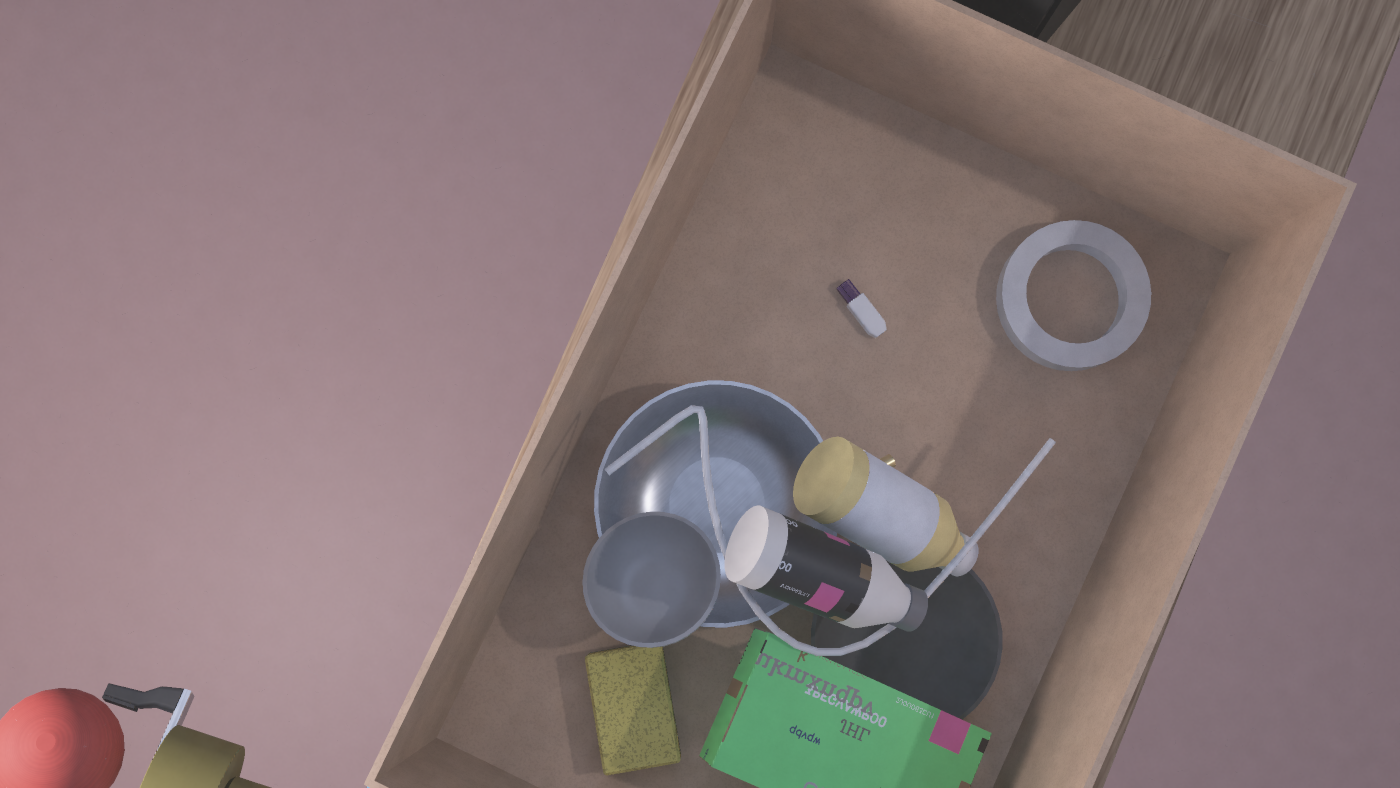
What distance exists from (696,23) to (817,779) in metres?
1.265

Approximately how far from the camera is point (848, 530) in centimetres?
104.0

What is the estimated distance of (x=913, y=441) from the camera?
116.9 centimetres

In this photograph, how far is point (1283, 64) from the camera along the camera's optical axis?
3.946ft

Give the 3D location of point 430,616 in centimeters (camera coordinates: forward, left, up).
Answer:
(197.6, 34.7, -28.6)

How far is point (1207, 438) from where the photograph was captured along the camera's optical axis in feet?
3.325

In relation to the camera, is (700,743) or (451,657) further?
(700,743)

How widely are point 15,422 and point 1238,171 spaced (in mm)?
1601

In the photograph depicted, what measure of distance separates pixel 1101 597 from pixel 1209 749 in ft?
3.241

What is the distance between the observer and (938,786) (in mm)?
1064

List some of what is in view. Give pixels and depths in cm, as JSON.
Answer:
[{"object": "bottle", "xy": [819, 573], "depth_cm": 98.8}]

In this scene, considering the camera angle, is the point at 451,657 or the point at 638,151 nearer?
the point at 451,657

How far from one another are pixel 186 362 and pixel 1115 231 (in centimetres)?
129.4

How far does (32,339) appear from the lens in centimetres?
201.5

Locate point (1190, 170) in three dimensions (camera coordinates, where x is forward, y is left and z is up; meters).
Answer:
(1.059, -0.338, 0.154)

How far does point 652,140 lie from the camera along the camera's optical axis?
2.039 metres

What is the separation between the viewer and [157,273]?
2.023 m
